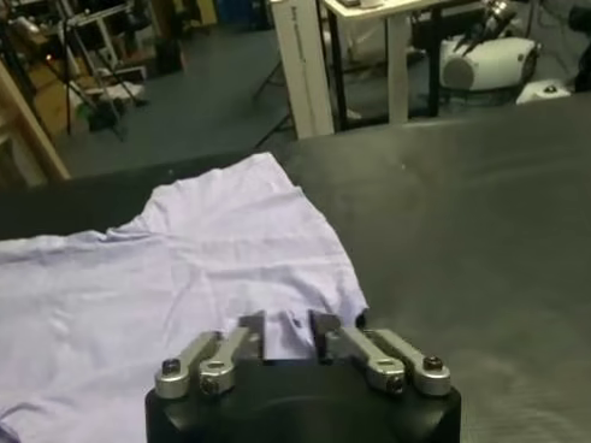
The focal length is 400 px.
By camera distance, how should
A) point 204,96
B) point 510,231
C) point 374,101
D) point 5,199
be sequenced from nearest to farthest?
1. point 510,231
2. point 5,199
3. point 374,101
4. point 204,96

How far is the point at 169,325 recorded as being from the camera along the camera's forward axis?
29.3cm

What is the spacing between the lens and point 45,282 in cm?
36.2

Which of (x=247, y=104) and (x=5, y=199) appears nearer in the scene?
(x=5, y=199)

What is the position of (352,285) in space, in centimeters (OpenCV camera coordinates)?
(4.1, 4.7, 29.1)

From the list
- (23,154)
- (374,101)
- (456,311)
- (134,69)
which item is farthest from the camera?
(134,69)

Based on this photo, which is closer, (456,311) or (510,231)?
(456,311)

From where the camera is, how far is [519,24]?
2792 millimetres

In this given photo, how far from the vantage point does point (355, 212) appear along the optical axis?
371 mm

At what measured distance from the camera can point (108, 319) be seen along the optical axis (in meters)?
0.308

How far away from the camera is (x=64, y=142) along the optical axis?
3.327 m

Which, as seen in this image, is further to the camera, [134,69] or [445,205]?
[134,69]

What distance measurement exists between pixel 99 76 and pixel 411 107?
9.436 ft

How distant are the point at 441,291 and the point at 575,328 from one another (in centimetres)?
7.6

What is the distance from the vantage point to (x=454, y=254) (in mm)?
307

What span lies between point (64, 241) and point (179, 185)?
14.1 centimetres

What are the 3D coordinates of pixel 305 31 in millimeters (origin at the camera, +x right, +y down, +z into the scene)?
(24, -513, 1081)

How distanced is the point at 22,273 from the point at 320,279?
0.306 metres

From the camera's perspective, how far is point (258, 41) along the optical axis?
5.153 meters

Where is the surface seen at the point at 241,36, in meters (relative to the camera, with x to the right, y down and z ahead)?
(-0.785, -2.649, 5.668)

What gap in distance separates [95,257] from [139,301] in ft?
0.315

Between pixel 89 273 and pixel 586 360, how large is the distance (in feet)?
1.249

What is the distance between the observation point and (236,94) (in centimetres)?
352.8
